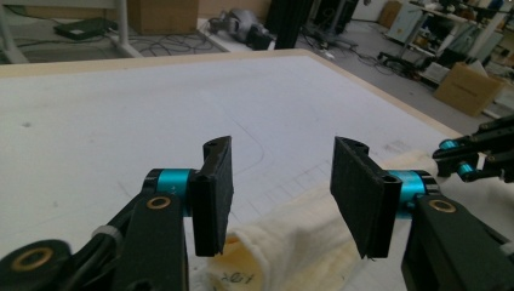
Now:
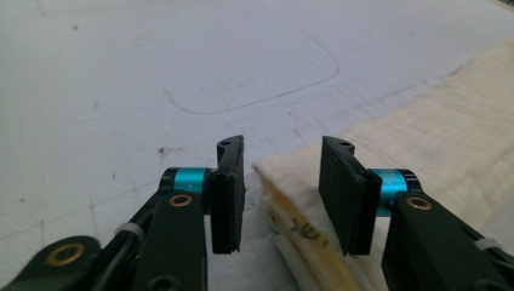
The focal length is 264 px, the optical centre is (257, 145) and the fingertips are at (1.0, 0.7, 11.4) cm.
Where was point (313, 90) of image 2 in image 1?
[244, 175]
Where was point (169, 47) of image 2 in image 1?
[121, 141]
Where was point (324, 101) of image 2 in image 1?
[253, 184]
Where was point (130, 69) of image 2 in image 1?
[85, 166]
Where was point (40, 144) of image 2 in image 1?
out of view
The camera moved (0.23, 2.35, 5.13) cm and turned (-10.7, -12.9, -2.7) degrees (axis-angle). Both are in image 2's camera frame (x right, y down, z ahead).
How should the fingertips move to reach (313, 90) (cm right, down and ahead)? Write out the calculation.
Match in image 1: (244, 175)
Lens distortion: small
Without the rotation = (244, 175) rotated by (10.7, 12.9, 2.7) degrees = (304, 126)
Disparity in y = 126 - 90 = 36 px
Pixels from centre = 126 - 145 = -19 px
Depth = (focal length · move down - pixels from centre · move ahead) / disparity = (264 · 2.35 - (-19) · 5.13) / 36 = (620.4 - (-97.47)) / 36 = 717.87 / 36 = 19.9 cm
Right of the camera = (x - centre x) · depth / focal length = (313 - 257) · 19.9 / 264 = 4.2 cm
Down from the camera = (y - centre y) · depth / focal length = (90 - 145) · 19.9 / 264 = -4.1 cm
From the fingertips = (right, down, depth) - fingertips = (4.2, -4.1, 19.9) - (1.0, 0.7, 11.4) = (3.2, -4.8, 8.5) cm
Would closing now pinch that exact spot? no
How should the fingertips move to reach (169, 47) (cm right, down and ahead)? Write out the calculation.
Match in image 1: (121, 141)
Lens distortion: small
Without the rotation = (121, 141) rotated by (10.7, 12.9, 2.7) degrees = (189, 88)
Disparity in y = 88 - 47 = 41 px
Pixels from centre = 88 - 145 = -57 px
Depth = (focal length · move down - pixels from centre · move ahead) / disparity = (264 · 2.35 - (-57) · 5.13) / 41 = (620.4 - (-292.41)) / 41 = 912.81 / 41 = 22.3 cm
Right of the camera = (x - centre x) · depth / focal length = (169 - 257) · 22.3 / 264 = -7.4 cm
Down from the camera = (y - centre y) · depth / focal length = (47 - 145) · 22.3 / 264 = -8.3 cm
From the fingertips = (right, down, depth) - fingertips = (-7.4, -8.3, 22.3) - (1.0, 0.7, 11.4) = (-8.4, -9.0, 10.9) cm
Would closing now pinch that exact spot? no
